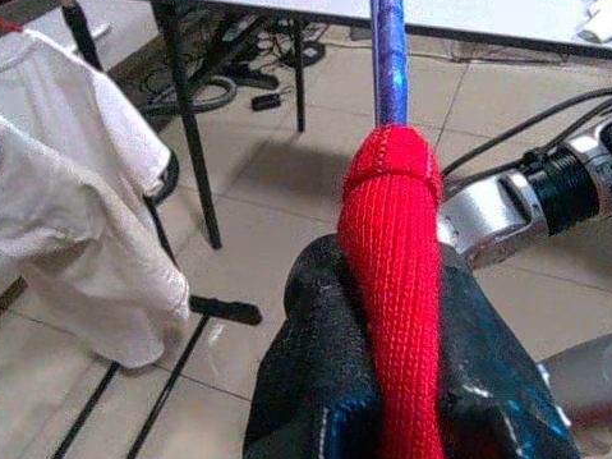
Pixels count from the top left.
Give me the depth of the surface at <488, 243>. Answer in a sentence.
The estimated depth of the surface at <488, 243> from the camera is 0.346 meters.
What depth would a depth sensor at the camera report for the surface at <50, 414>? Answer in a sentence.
In camera coordinates, the surface at <50, 414> has a depth of 1.042 meters.
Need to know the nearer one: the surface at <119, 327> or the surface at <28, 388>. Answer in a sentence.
Of the surface at <119, 327> and the surface at <28, 388>, the shallower in depth is the surface at <119, 327>.
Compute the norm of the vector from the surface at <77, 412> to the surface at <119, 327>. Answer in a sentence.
The vector from the surface at <77, 412> to the surface at <119, 327> has a length of 0.258 meters.
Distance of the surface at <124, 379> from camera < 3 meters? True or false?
True.
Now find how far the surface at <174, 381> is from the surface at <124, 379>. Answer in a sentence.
The 3D distance between the surface at <124, 379> and the surface at <174, 381> comes to 0.106 meters.
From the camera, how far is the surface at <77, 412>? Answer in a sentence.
The distance from the camera to the surface at <77, 412> is 1.041 meters.
